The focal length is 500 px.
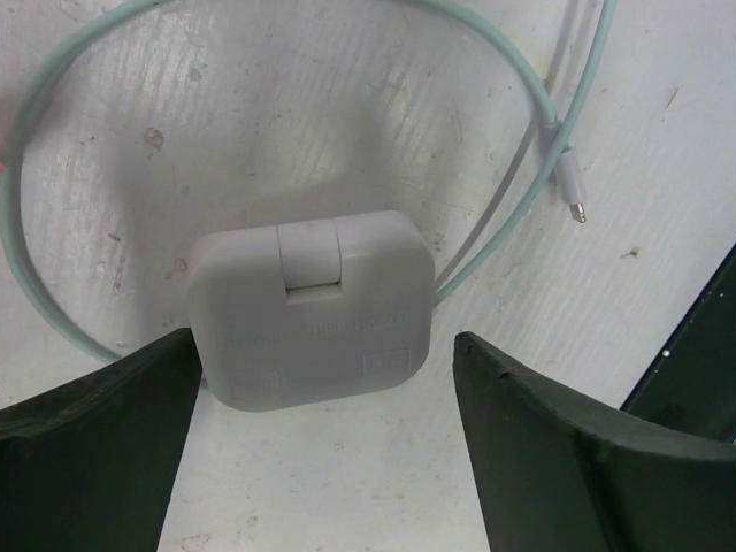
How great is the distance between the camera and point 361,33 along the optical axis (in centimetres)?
12.8

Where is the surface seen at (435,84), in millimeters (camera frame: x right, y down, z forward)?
(18, -52, 137)

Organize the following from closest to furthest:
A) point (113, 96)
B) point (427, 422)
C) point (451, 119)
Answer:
point (113, 96), point (451, 119), point (427, 422)

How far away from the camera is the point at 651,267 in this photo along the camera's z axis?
0.179 meters

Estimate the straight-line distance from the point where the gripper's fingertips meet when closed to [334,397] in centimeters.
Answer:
1.7

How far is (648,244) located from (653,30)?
0.222 feet

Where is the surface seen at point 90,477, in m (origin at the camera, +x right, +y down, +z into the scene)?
(-0.048, 0.035, 0.083)

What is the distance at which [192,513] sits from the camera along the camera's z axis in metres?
0.184

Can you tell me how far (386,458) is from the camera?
191mm

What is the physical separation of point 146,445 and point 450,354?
0.105 metres

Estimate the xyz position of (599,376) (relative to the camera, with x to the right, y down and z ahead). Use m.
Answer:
(0.089, 0.039, 0.196)

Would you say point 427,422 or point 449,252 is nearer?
point 449,252

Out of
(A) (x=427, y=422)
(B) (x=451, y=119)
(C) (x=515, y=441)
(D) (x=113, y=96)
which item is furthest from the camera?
(A) (x=427, y=422)

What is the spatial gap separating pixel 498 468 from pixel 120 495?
0.076 meters

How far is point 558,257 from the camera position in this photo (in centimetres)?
16.9

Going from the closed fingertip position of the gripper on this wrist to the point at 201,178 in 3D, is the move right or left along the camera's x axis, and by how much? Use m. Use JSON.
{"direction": "left", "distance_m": 0.033}

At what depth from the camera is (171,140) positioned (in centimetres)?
12.9

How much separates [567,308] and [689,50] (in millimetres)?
86

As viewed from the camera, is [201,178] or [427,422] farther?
[427,422]

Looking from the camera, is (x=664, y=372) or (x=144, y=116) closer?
(x=144, y=116)

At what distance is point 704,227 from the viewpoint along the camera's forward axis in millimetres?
176

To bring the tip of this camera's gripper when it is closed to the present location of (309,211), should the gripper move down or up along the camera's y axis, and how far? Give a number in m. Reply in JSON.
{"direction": "up", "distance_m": 0.038}

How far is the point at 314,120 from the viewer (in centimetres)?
13.4

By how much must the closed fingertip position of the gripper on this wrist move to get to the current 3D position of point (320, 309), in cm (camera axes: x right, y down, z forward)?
(0.0, -1.0, -2.0)

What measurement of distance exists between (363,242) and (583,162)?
0.079 metres

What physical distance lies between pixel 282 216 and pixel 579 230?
0.097 meters

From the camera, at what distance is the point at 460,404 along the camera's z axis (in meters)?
0.139
